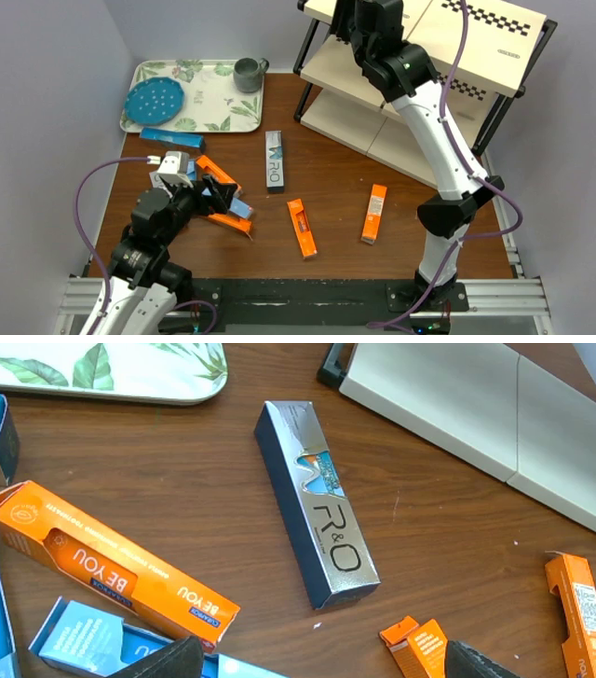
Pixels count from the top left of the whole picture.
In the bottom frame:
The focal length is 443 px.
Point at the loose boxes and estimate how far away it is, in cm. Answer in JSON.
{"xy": [112, 567], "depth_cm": 29.1}
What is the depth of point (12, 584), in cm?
28.7
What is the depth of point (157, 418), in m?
0.383
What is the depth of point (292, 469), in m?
0.372
